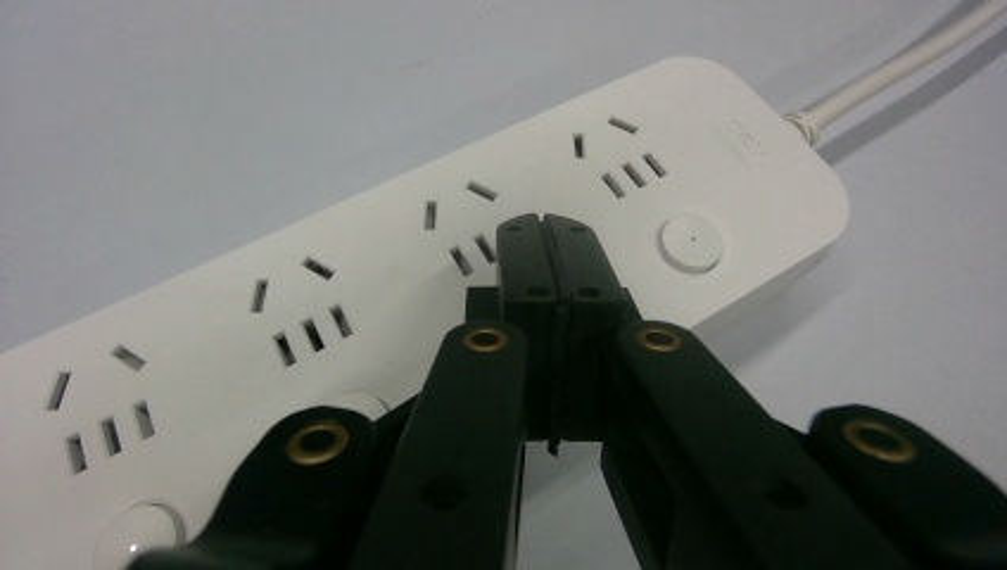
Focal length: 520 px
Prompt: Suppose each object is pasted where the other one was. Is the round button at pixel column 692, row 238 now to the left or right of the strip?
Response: left

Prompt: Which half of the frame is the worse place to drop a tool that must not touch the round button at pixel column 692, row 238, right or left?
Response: right

